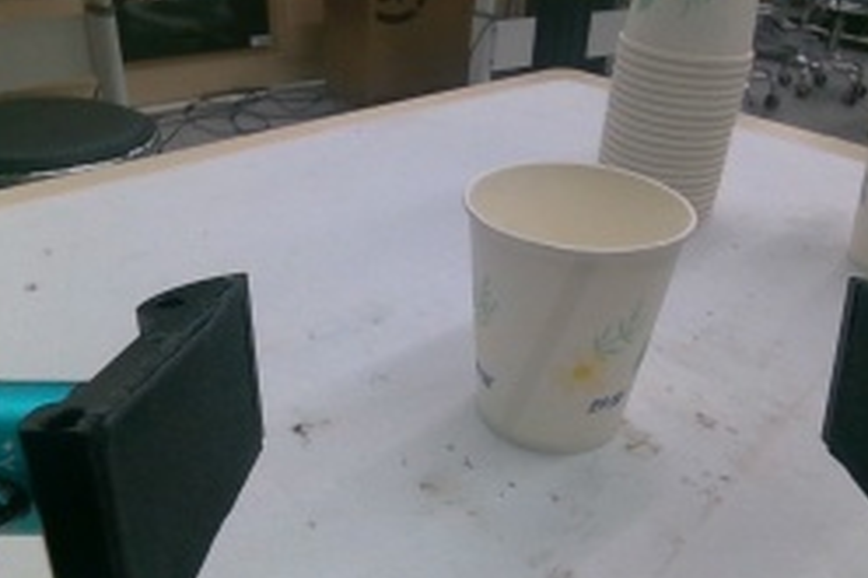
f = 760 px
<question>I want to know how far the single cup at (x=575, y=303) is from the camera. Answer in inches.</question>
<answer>8.7 inches</answer>
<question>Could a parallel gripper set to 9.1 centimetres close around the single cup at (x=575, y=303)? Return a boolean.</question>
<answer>true</answer>
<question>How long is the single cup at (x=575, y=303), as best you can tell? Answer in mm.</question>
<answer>98 millimetres</answer>
